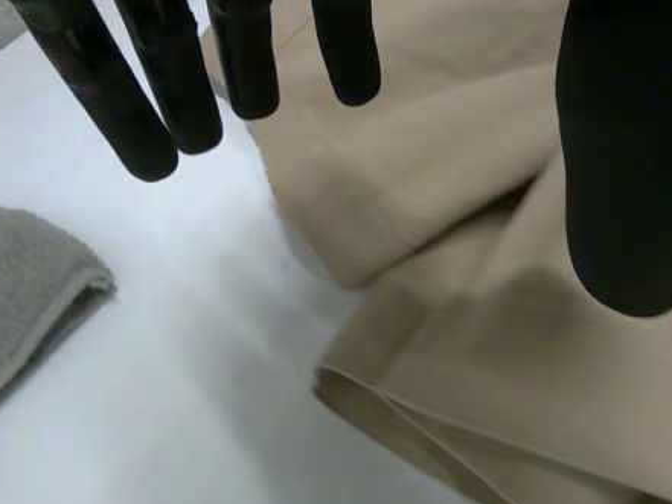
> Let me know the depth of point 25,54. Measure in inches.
About 23.3 in from the camera.
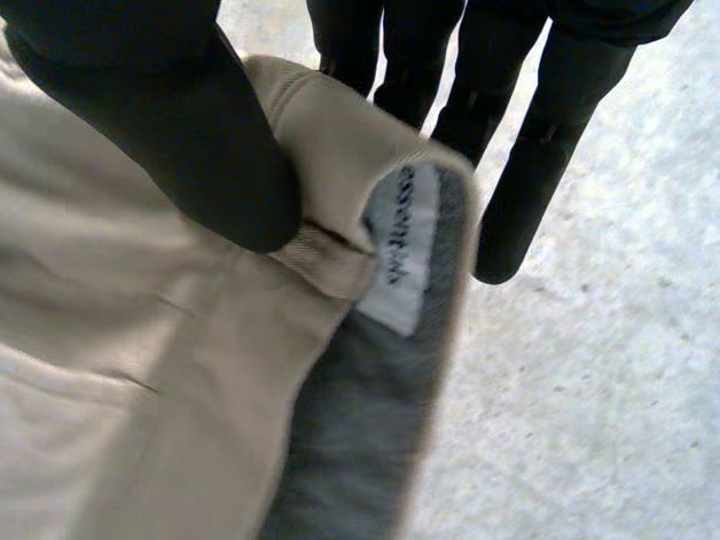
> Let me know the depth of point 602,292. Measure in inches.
About 26.3 in from the camera.
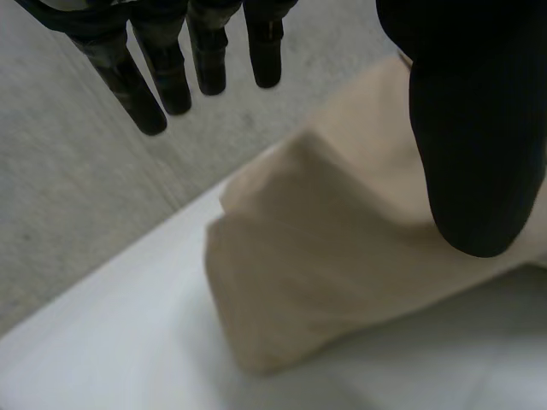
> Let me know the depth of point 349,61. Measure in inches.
About 31.6 in from the camera.
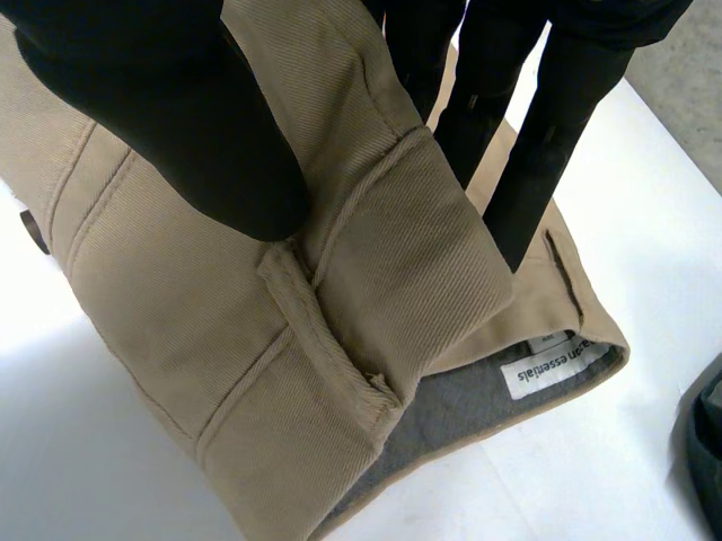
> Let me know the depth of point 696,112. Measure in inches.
About 21.3 in from the camera.
